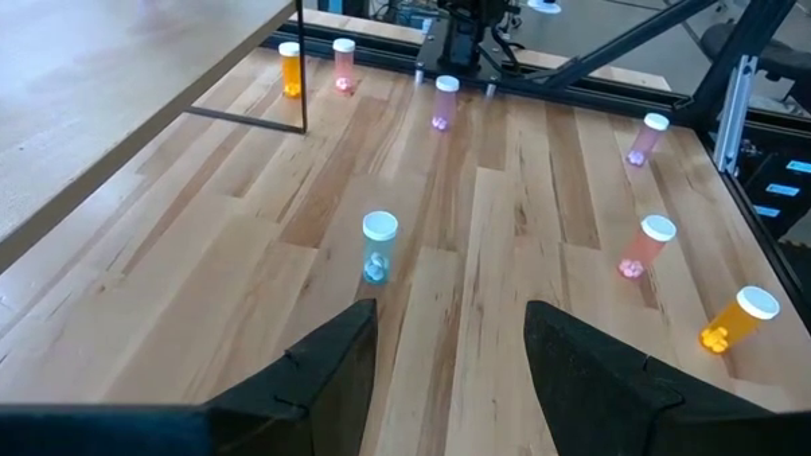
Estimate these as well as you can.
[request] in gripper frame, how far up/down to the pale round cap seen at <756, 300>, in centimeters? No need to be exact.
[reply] down 9
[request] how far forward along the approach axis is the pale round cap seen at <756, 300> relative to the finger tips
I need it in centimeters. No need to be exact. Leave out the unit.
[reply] 20
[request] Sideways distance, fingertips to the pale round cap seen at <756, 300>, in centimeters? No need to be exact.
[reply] right 24
